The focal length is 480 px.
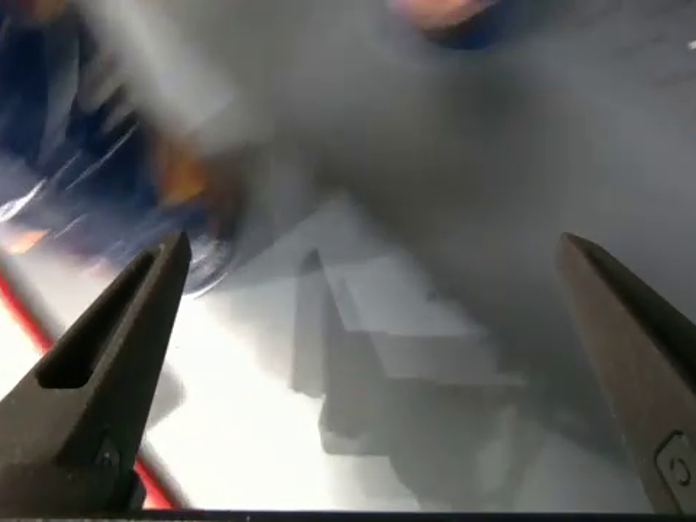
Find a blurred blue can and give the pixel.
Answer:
(97,131)

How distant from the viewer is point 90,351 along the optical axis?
0.086 metres

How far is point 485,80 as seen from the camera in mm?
266

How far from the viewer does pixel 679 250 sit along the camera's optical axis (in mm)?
241

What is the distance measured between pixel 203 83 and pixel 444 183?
145 mm

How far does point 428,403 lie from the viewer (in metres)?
0.220

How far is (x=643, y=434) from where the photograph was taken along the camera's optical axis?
90mm

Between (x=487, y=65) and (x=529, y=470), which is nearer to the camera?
(x=529, y=470)

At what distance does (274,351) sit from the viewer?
22.7 centimetres

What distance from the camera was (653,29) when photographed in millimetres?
238

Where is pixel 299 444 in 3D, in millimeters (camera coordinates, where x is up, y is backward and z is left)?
(-83, -215, 22)

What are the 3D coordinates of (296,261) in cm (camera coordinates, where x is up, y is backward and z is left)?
(0.0, -24.0, 2.6)

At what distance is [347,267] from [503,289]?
0.078m

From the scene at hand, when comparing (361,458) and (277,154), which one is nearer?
(361,458)

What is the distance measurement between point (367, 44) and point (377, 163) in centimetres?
7.4

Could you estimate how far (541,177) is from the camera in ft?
0.828

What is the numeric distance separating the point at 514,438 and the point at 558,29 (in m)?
0.213
